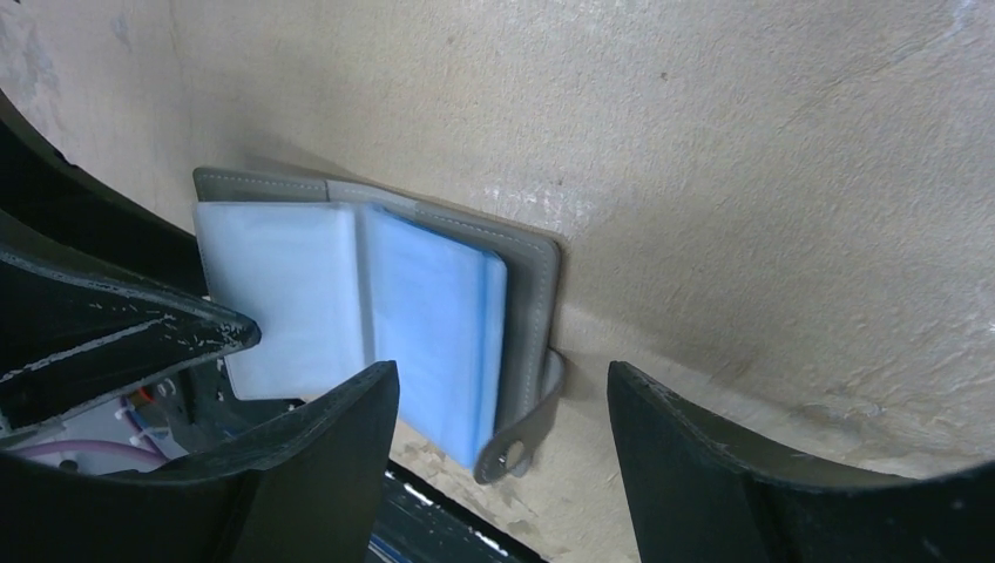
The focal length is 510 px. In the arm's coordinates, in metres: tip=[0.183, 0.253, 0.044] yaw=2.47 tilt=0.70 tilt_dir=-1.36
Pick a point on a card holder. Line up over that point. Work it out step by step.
Card holder: pixel (529, 386)
Where the gripper would land: (559, 330)
Offset right in the image ≈ -0.008 m
Offset up in the image ≈ -0.022 m
Image right, in the arm's axes = (cos(yaw), sin(yaw)) = (cos(2.47), sin(2.47)) = (-0.783, 0.622)
Image up, in the arm's axes = (-sin(yaw), cos(yaw)) = (-0.622, -0.783)
Move = offset right × image right + offset up × image up = -0.008 × (-0.783, 0.622) + (-0.022) × (-0.622, -0.783) = (0.020, 0.012) m
Goal = tip + move = (0.183, 0.253) + (0.020, 0.012) = (0.203, 0.265) m
Distance to move = √(0.020² + 0.012²) = 0.023 m
Lined up before moving (within 0.02 m)? 0.023 ≥ 0.02, so no
